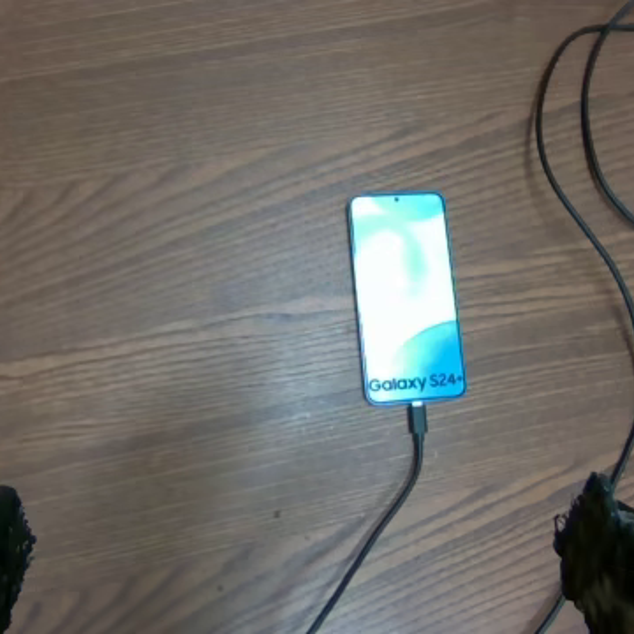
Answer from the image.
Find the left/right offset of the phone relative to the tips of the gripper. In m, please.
0.074 meters right
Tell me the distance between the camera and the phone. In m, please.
approx. 0.426 meters
